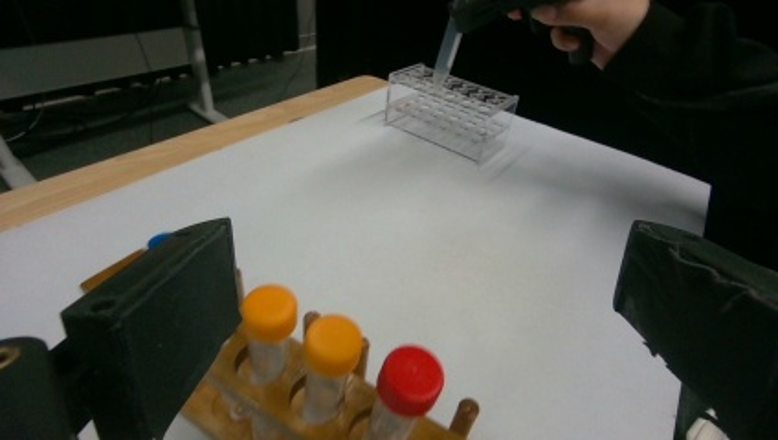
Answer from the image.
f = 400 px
1. For my lab report, what is the width of the red cap?
1: 8.8cm
2: 3.2cm
3: 5.4cm
4: 2.0cm
4: 2.0cm
2. What is the distance between the camera and the orange-capped tube at (333, 334)?
1: 31.4cm
2: 6.7cm
3: 14.5cm
4: 67.7cm
3: 14.5cm
3. Determine the distance from the orange-capped tube at (333, 334) to the red cap at (410, 385).
1: 3.5cm
2: 6.6cm
1: 3.5cm
